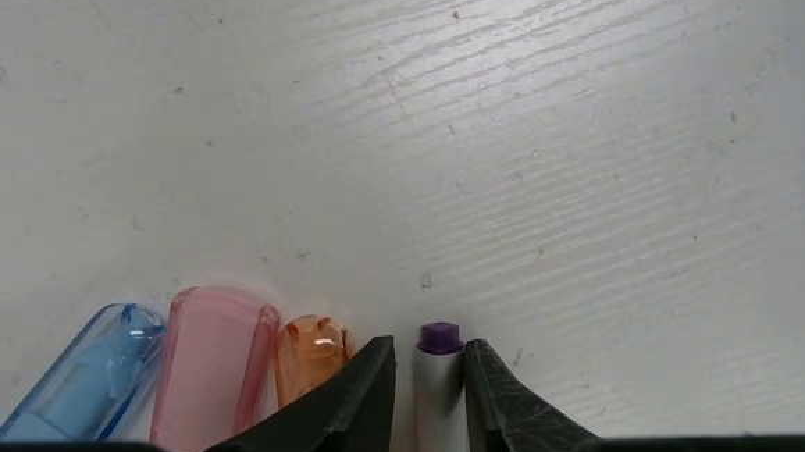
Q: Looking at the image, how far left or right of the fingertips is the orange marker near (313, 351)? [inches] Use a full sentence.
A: The lateral shift required before the jaws line up with the orange marker near (313, 351) is 1.2 inches left.
